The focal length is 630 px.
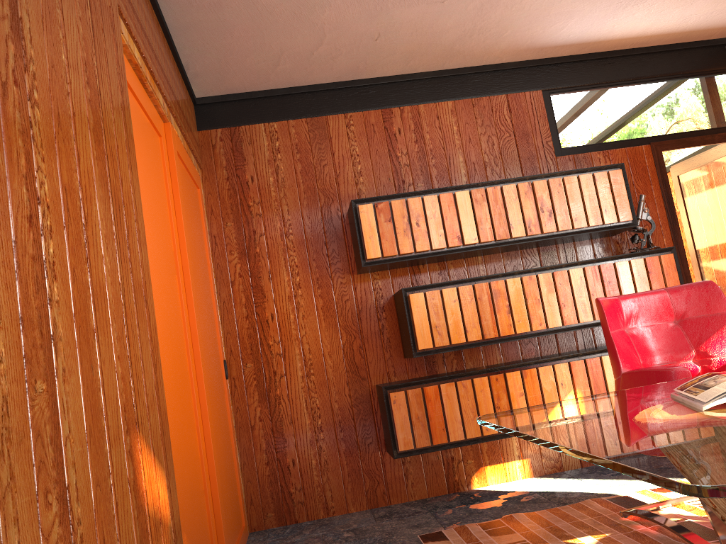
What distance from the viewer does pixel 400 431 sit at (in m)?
3.38

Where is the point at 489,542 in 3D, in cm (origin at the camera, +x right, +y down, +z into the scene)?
(54, 116, 269)

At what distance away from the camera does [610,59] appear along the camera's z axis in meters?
4.17

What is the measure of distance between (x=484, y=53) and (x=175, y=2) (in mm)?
1914

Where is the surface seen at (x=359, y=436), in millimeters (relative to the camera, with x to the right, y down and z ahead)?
(-23, 960, 3663)

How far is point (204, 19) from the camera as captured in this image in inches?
119

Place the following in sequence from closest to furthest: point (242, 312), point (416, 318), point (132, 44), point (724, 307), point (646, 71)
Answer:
point (132, 44) → point (724, 307) → point (416, 318) → point (242, 312) → point (646, 71)

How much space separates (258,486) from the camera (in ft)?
11.7

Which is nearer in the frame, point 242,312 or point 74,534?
point 74,534

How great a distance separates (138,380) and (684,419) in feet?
4.22

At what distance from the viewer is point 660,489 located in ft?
10.0

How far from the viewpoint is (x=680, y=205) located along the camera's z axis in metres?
4.81

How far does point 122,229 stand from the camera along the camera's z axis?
167 cm

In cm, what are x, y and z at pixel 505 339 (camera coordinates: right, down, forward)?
(80, 38, 353)

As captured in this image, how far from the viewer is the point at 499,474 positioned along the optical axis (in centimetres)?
371

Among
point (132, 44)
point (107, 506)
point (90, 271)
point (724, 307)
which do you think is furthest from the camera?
point (724, 307)

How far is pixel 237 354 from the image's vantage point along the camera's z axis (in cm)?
366

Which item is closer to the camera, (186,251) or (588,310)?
(186,251)

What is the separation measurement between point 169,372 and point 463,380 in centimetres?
177

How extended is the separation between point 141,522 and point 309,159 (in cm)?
275

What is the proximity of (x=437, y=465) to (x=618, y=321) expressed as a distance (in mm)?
1473

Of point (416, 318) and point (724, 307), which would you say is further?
point (416, 318)

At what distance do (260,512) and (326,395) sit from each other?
74 cm
